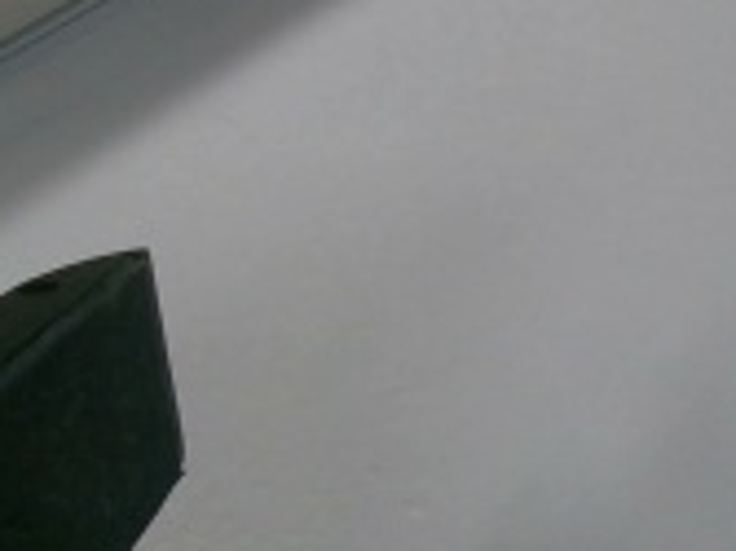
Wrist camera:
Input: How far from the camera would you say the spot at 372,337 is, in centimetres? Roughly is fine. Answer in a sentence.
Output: The spot at 372,337 lies at roughly 18 cm from the camera.
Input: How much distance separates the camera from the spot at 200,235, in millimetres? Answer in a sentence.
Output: The distance from the camera to the spot at 200,235 is 196 mm.
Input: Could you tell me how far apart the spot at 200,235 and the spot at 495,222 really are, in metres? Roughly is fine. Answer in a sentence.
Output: The direct distance between the spot at 200,235 and the spot at 495,222 works out to 0.06 m.
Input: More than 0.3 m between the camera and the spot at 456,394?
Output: no
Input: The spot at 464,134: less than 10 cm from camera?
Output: no
